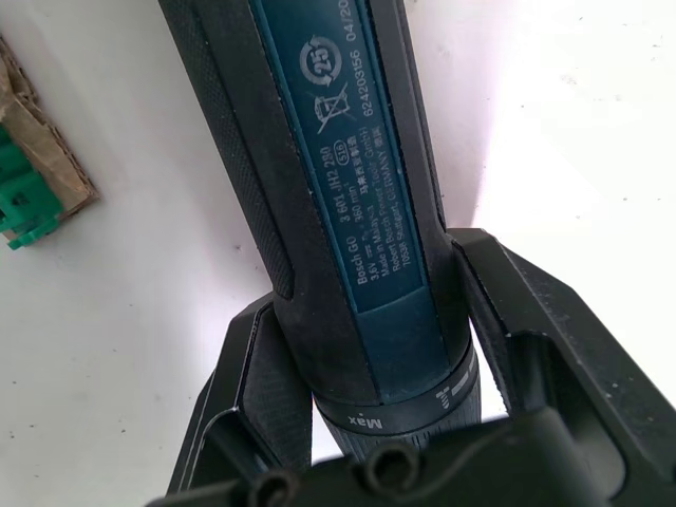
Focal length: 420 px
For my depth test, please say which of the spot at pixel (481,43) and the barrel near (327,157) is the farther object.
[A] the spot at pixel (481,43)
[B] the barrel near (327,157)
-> [A]
